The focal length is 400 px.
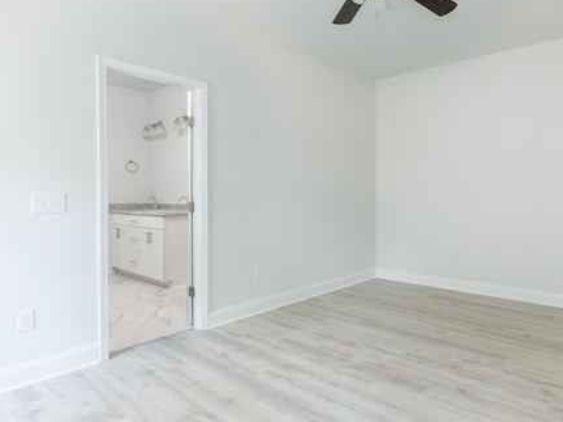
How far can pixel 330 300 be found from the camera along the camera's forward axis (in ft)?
14.2

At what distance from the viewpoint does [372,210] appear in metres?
5.32

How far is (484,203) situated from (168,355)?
140 inches

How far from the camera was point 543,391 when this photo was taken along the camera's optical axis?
2.19 meters

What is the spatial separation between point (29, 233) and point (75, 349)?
824 millimetres

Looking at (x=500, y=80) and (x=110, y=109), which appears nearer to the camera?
(x=500, y=80)

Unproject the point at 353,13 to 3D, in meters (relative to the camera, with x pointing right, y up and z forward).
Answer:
(0.49, 1.32, 2.58)

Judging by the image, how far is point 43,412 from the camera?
2353 millimetres

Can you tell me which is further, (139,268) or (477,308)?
(139,268)

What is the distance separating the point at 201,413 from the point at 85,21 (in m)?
2.59

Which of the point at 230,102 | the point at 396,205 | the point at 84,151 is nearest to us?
the point at 84,151

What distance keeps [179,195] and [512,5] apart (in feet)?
15.6

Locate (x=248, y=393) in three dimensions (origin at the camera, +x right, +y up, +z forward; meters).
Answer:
(-0.18, -1.07, 2.41)

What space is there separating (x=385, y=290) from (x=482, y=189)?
5.39 feet

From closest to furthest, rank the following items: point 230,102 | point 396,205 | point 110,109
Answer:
point 230,102, point 396,205, point 110,109

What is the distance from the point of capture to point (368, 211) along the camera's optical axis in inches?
207

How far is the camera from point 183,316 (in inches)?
155

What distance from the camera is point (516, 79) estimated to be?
3954mm

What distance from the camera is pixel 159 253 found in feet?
16.7

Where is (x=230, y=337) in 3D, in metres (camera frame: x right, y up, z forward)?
(-0.40, -1.03, 3.36)

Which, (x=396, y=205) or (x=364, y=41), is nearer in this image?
(x=364, y=41)

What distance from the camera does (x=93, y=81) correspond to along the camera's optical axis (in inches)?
113

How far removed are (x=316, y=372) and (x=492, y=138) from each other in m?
3.25
